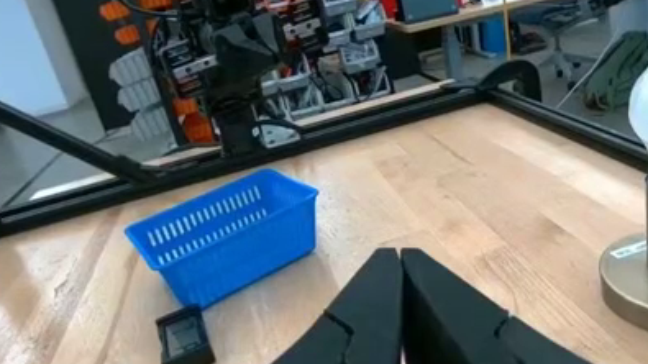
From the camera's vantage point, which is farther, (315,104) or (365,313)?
(315,104)

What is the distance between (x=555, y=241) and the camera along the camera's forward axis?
16.14 inches

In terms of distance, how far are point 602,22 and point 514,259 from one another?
3.47m

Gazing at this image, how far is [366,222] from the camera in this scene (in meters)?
0.52

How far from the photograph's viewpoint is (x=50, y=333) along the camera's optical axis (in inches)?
18.46

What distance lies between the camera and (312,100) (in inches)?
89.96

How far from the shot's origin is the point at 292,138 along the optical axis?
766 mm

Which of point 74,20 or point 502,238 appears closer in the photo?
point 502,238

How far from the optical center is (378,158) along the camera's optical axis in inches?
26.37

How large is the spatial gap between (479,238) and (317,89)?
1.92 metres

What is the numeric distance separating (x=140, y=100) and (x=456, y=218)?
7.759ft

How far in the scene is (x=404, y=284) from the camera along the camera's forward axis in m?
0.09

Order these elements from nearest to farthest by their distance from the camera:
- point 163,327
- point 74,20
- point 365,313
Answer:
point 365,313
point 163,327
point 74,20

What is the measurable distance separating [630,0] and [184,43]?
2913 millimetres

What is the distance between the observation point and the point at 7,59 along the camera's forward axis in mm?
4308

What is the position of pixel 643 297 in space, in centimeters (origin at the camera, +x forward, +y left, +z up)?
(30.9, -19.2, -6.9)

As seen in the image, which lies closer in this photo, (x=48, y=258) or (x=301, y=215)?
(x=301, y=215)

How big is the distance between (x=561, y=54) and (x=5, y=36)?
4.15m

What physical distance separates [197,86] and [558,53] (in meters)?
3.25

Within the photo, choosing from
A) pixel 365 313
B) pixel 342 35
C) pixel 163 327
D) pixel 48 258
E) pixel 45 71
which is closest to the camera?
pixel 365 313

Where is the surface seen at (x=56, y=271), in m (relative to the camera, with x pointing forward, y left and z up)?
(0.588, 0.290, -0.097)

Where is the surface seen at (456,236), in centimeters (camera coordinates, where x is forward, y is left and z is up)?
(45.3, -11.5, -4.7)

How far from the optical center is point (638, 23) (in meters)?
2.71
